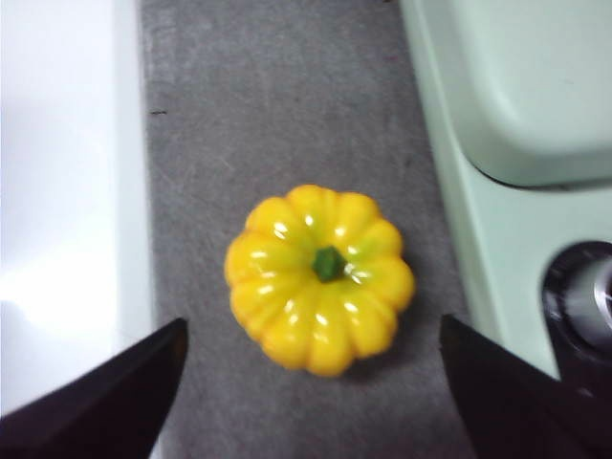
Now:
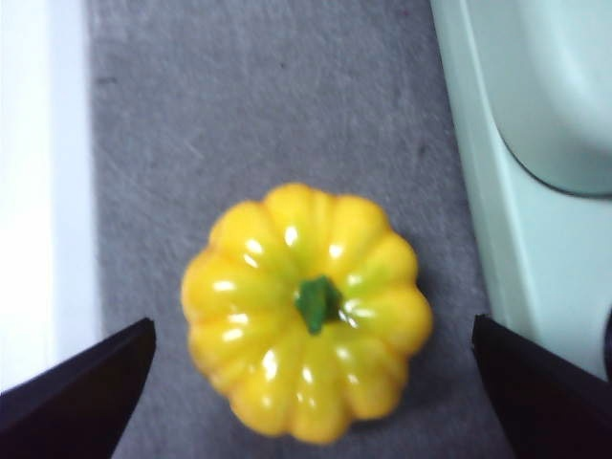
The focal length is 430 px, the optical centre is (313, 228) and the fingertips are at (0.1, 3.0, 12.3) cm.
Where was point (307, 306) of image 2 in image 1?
[321, 267]
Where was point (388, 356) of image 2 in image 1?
[381, 305]
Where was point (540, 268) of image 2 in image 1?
[492, 242]
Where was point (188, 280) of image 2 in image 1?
[231, 253]
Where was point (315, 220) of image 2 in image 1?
[325, 208]
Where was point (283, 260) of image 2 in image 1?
[302, 235]
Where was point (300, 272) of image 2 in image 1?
[315, 243]
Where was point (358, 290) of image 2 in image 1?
[357, 257]
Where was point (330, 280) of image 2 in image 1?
[337, 249]
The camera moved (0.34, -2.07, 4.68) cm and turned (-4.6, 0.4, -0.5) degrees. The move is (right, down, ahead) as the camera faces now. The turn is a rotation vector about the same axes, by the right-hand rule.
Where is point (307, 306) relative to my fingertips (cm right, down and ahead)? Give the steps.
Same point in image 1: (321, 267)
Lens distortion: small
With the camera's turn undone = (321, 267) rotated by (4.6, -0.4, 0.5) degrees = (318, 232)
Disparity in y = 232 - 306 = -74 px
Pixels from centre = 232 - 228 = 4 px
Depth = (focal length * move down - pixels from centre * move ahead) / disparity = (430 * (-2.07) - 4 * 4.68) / (-74) = (-890.1 - 18.72) / (-74) = -908.82 / (-74) = 12.3 cm
Right of the camera = (x - centre x) * depth / focal length = (307 - 313) * 12.3 / 430 = -0.2 cm
Down from the camera = (y - centre y) * depth / focal length = (306 - 228) * 12.3 / 430 = 2.2 cm
Offset = (right, down, depth) - fingertips = (-0.2, 2.2, 12.3) - (0.1, 3.0, 12.3) = (-0.3, -0.8, 0.0) cm
Between the fingers? yes
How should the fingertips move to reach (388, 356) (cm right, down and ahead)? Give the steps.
Same point in image 1: (381, 305)
Lens distortion: small
With the camera's turn undone = (381, 305) rotated by (4.6, -0.4, 0.5) degrees = (377, 270)
Disparity in y = 270 - 356 = -86 px
Pixels from centre = 270 - 228 = 42 px
Depth = (focal length * move down - pixels from centre * move ahead) / disparity = (430 * (-2.07) - 42 * 4.68) / (-86) = (-890.1 - 196.56) / (-86) = -1086.66 / (-86) = 12.6 cm
Right of the camera = (x - centre x) * depth / focal length = (388 - 313) * 12.6 / 430 = 2.2 cm
Down from the camera = (y - centre y) * depth / focal length = (356 - 228) * 12.6 / 430 = 3.8 cm
Offset = (right, down, depth) - fingertips = (2.2, 3.8, 12.6) - (0.1, 3.0, 12.3) = (2.1, 0.8, 0.3) cm
Between the fingers? maybe
